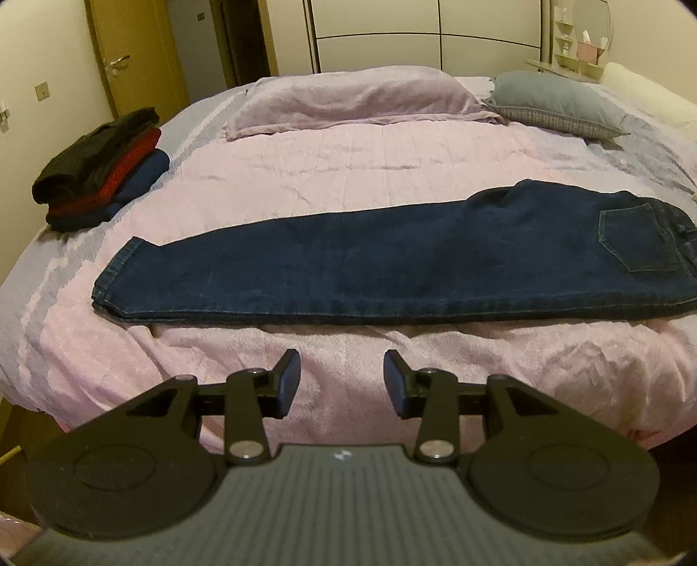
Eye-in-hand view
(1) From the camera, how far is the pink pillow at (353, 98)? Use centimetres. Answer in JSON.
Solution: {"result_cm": 73.3}
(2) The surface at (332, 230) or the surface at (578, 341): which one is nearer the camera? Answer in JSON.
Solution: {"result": "surface at (578, 341)"}
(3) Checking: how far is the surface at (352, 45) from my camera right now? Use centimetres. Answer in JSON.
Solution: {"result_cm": 175.4}
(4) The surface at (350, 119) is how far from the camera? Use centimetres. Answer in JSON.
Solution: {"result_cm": 74.2}
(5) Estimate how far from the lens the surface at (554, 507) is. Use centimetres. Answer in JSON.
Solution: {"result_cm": 3.7}
